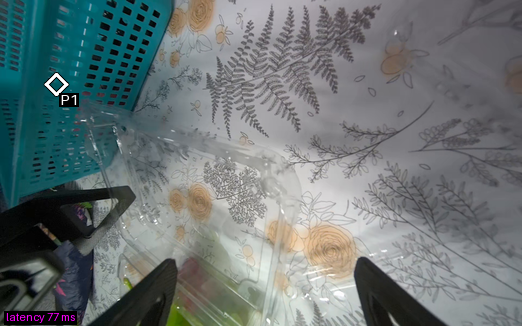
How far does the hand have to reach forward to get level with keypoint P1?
Approx. 0.131 m
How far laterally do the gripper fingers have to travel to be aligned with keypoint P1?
Left 0.207 m
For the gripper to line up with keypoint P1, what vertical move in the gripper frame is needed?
Up 0.073 m
